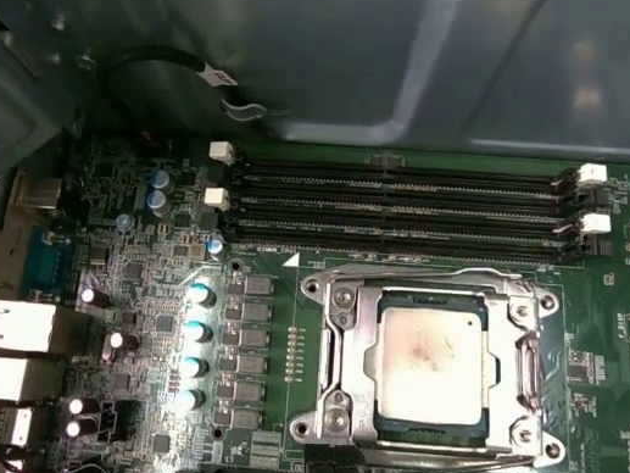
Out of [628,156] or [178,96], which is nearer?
[178,96]

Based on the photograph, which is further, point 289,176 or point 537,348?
point 289,176

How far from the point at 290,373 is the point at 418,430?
5.3 cm

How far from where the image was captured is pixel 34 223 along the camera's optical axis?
19.2 cm

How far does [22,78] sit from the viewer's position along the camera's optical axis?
140 millimetres

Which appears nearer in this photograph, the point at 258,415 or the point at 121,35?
the point at 121,35

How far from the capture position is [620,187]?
0.209m

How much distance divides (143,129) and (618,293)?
8.09 inches

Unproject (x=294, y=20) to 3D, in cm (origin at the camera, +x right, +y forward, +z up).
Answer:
(-0.6, 14.9, 6.6)

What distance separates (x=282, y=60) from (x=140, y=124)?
6.8cm

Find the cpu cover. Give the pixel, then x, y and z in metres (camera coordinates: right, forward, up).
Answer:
[352,360], at (0.014, 0.182, -0.047)

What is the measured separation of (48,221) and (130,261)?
0.038 m

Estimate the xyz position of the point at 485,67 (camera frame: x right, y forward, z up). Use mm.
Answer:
(55, 160, 54)

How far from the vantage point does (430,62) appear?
16.1cm

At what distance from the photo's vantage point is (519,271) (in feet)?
0.650

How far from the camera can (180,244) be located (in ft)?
0.659

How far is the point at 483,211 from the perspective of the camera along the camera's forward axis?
20.3 cm

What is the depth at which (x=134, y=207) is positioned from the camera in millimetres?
206
